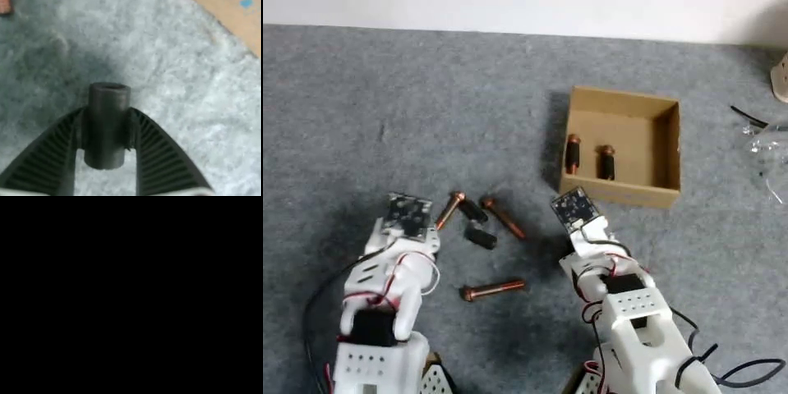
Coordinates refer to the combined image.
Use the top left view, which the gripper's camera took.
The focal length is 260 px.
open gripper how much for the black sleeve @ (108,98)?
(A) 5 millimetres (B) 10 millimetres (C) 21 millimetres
C
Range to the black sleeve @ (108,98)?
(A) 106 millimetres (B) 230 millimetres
A
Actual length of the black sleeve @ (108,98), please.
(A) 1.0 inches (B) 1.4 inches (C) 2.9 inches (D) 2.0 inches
B
